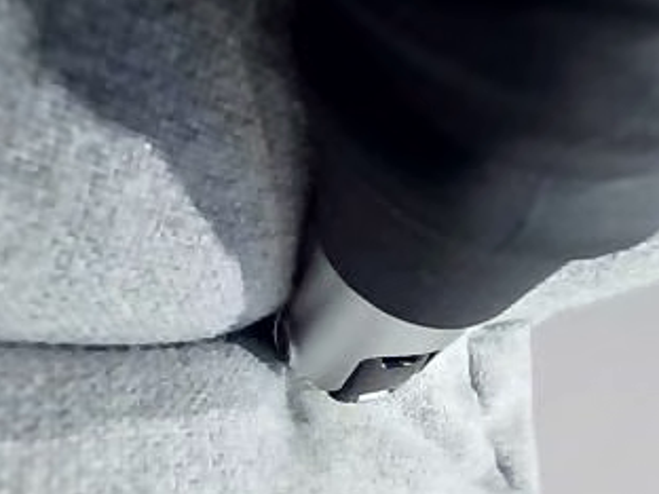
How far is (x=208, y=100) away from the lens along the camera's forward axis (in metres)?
0.066

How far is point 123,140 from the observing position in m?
0.067

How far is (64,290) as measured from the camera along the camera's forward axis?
0.225ft

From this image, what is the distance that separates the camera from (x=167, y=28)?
6.7cm

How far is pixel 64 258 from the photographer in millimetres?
68

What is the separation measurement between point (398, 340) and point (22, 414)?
1.77 inches

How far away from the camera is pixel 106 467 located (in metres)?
0.071

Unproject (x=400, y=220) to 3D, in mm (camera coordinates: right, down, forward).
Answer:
(8, -3, 69)

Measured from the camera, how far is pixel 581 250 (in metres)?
0.074

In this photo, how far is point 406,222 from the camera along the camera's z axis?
0.069 meters

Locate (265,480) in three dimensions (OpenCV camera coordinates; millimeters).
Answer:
(-8, 30, 84)

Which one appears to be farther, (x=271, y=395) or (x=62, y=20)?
(x=271, y=395)

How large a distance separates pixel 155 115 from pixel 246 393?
4.0 cm

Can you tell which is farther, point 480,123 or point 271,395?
point 271,395

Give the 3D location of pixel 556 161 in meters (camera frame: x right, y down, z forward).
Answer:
(0.023, -0.009, 0.065)

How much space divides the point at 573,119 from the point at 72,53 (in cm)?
5.1

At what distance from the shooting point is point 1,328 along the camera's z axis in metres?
0.071

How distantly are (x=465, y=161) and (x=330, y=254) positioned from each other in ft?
0.059

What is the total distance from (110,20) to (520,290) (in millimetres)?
54
